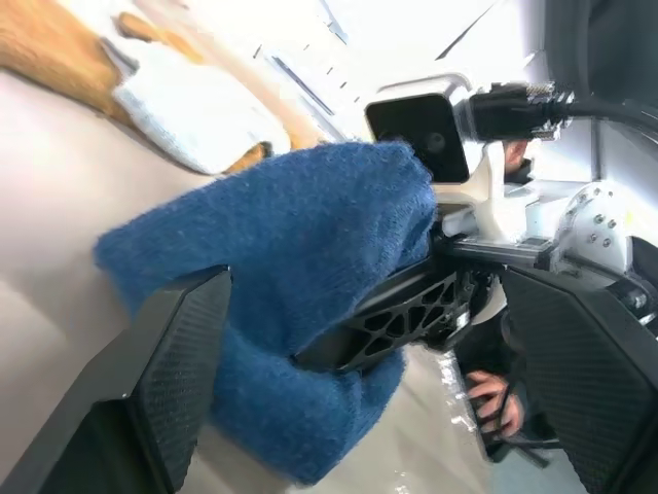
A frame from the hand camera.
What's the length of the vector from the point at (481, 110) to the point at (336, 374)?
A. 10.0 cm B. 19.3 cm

A

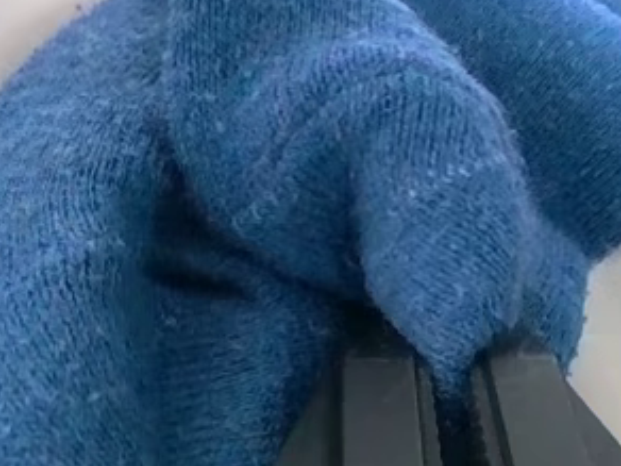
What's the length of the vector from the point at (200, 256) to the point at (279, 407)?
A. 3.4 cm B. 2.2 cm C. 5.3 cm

B

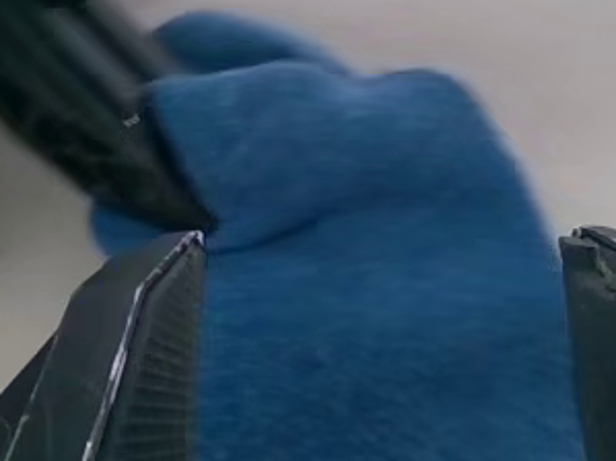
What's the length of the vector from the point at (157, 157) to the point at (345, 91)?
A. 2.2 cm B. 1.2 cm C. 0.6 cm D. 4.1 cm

D

